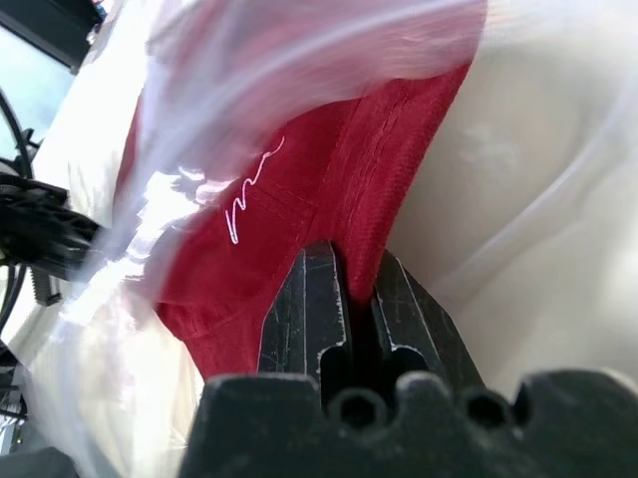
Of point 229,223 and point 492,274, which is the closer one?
point 492,274

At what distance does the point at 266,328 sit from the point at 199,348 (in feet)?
0.41

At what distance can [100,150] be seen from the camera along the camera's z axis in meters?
0.40

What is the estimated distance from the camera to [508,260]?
10.8 cm

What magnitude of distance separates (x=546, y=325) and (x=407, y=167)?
59mm

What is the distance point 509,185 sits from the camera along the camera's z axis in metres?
0.12

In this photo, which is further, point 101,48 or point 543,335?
point 101,48

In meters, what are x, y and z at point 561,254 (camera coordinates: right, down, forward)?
(0.066, 0.004, 0.103)

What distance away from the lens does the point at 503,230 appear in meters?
0.11

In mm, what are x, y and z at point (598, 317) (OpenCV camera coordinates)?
(69, 19, 94)

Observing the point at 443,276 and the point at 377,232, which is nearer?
the point at 377,232

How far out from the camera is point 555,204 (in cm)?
10.8

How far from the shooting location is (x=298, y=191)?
0.13 m

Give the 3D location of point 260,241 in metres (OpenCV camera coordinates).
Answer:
(-0.020, 0.001, 0.147)

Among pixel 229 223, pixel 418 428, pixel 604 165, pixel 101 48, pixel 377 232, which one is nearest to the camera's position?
pixel 418 428

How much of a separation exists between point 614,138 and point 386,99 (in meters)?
0.07

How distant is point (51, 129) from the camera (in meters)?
0.56

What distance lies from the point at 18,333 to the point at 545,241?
0.40 meters

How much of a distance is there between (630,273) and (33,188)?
0.27 m

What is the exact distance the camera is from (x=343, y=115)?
0.406 feet

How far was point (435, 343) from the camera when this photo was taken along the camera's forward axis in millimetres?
63

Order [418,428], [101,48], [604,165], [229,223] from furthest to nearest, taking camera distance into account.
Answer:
[101,48], [229,223], [604,165], [418,428]
